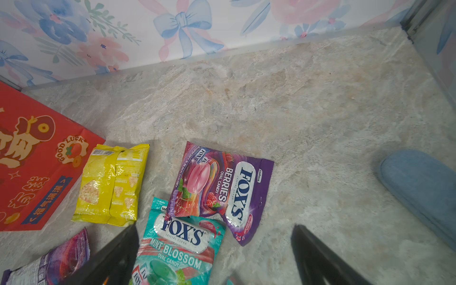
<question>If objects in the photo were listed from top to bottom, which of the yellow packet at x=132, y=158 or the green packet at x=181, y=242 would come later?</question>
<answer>the green packet</answer>
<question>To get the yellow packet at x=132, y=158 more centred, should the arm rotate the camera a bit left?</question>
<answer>yes</answer>
